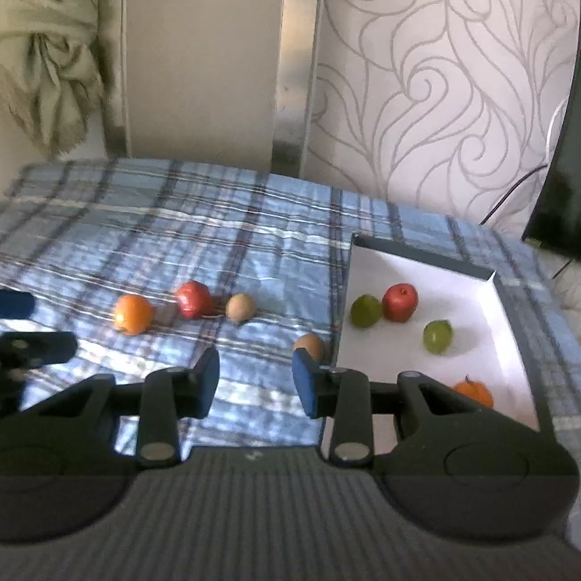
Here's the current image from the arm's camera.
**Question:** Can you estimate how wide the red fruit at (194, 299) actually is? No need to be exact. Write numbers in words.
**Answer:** Three centimetres.

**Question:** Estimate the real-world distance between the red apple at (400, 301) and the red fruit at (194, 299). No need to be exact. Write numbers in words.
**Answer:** Seventeen centimetres.

